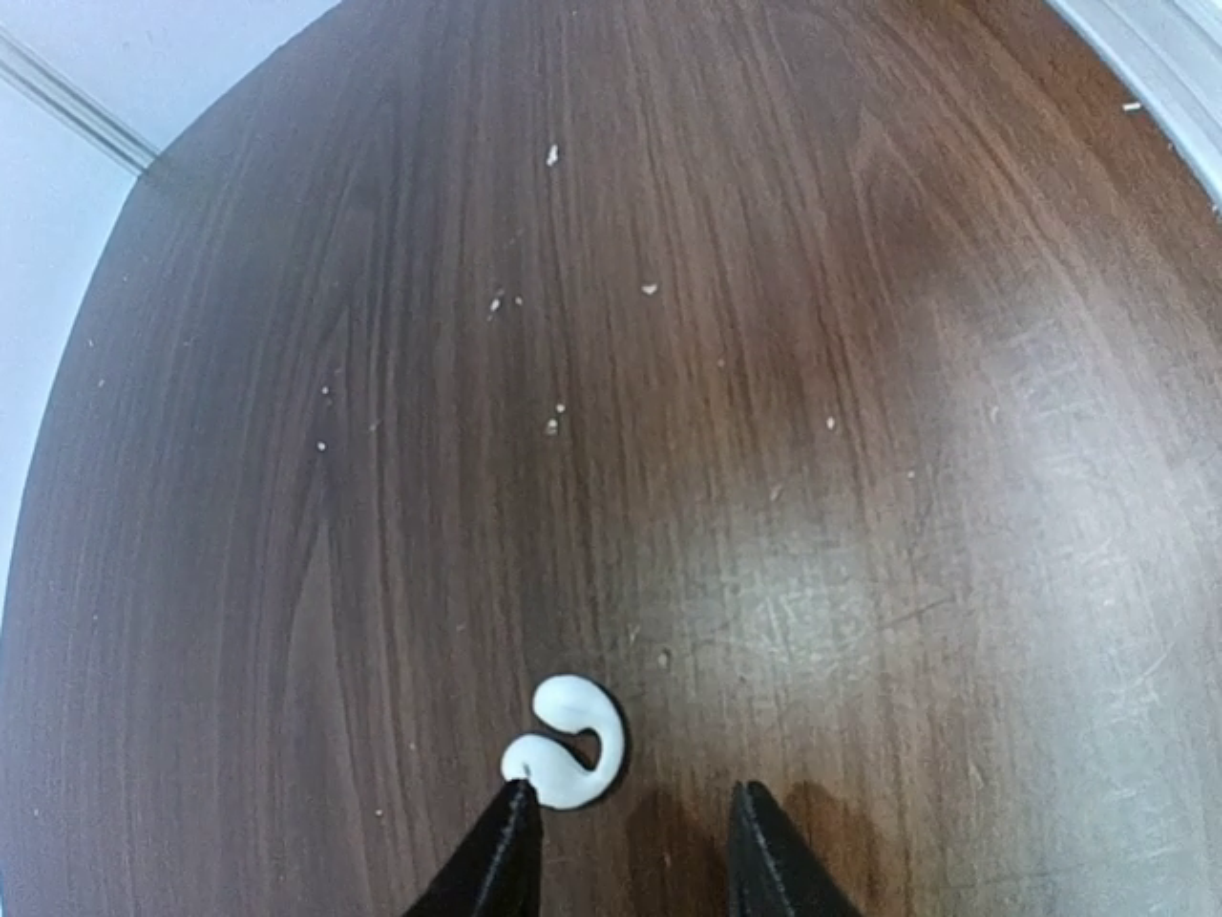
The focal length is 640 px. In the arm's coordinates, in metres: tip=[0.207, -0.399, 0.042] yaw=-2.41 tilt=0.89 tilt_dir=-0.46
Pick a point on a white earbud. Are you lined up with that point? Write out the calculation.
White earbud: at (608, 738)
Spot straight below the gripper: (697, 792)
Error right in the image ~ -0.019 m
Error up in the image ~ 0.012 m
Image right, in the arm's axes = (cos(yaw), sin(yaw)) = (cos(-2.41), sin(-2.41)) = (-0.744, -0.668)
Image up, in the arm's axes = (-sin(yaw), cos(yaw)) = (0.668, -0.744)
Move = error right * image right + error up * image up = -0.019 * (-0.744, -0.668) + 0.012 * (0.668, -0.744) = (0.022, 0.004) m
Target = tip + move = (0.207, -0.399) + (0.022, 0.004) = (0.229, -0.395) m
Distance to move = sqrt(0.022**2 + 0.004**2) = 0.022 m
Lined up (within 0.02 m)? 0.022 >= 0.02, so no
